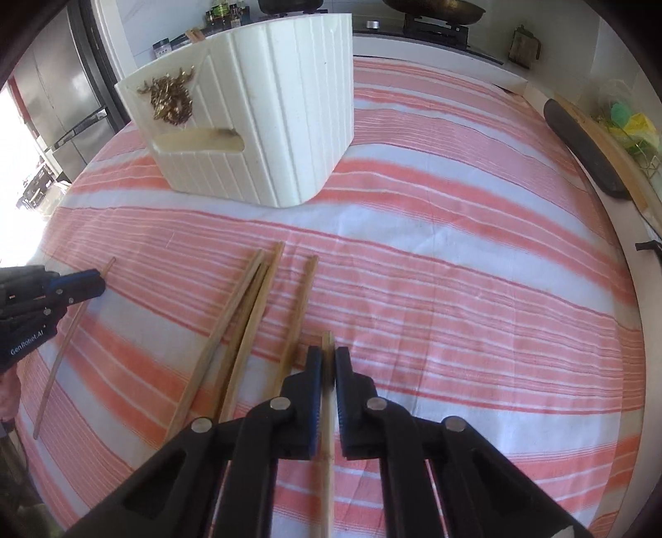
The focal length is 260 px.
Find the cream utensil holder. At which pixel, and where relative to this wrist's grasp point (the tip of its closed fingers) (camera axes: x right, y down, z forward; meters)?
(265, 124), offset (-0.033, -0.121, -0.019)

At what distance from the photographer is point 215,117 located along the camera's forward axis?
4.31 inches

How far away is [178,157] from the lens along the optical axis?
0.151 m

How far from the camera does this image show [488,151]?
0.194 meters

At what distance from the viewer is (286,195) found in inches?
6.28

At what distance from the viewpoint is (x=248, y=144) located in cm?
12.3

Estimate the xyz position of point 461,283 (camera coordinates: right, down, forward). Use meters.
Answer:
(0.081, -0.002, 0.138)

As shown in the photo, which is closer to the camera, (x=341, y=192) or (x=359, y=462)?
(x=359, y=462)

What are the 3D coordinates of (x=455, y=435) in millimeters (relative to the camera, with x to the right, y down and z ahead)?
(39, 45, 61)

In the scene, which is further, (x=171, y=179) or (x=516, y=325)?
(x=171, y=179)

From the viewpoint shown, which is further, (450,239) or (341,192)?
(341,192)

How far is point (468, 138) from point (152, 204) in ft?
1.064

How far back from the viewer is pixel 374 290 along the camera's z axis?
0.140 metres

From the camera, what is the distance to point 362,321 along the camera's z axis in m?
0.133

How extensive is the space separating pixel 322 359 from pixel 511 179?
230 mm

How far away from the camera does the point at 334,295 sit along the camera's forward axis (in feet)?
0.461

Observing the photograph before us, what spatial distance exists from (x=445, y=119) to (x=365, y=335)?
26.2 cm

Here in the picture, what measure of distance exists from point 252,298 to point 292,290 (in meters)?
0.024
